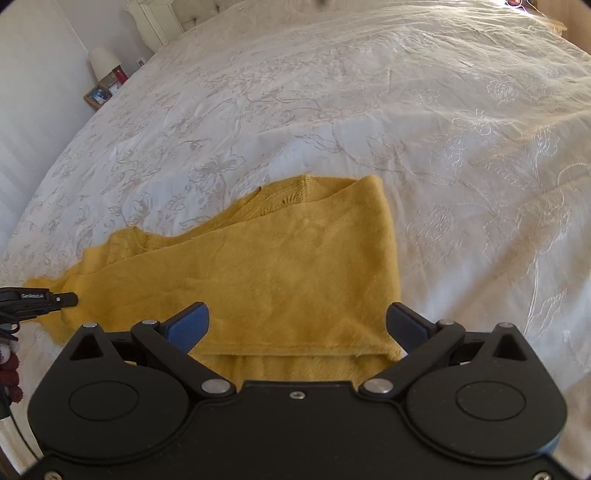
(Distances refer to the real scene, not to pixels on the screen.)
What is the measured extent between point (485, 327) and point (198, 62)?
1.039m

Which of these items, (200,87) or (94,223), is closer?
(94,223)

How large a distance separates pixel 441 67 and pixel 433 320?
1.294 feet

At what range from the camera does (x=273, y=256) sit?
0.770ft

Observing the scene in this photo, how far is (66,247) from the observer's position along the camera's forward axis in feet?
1.239

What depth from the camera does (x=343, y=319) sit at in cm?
18.7

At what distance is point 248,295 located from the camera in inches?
8.69

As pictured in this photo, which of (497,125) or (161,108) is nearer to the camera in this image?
(497,125)

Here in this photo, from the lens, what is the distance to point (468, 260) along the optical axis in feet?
0.603

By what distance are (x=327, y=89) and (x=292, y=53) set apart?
0.262 metres

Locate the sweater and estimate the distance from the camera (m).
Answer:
(276, 265), 0.230 m

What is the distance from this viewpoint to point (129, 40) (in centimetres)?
121.2

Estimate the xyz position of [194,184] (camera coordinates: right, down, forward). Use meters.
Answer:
(-0.134, -0.074, 0.331)

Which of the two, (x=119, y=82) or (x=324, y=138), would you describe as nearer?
(x=324, y=138)

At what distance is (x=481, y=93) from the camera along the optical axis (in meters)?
0.273

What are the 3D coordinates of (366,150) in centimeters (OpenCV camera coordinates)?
(7.1, -9.6, 27.2)

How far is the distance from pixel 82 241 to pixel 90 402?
18.28 inches

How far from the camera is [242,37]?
0.806 meters

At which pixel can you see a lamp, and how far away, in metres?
(102, 70), 1.216 metres
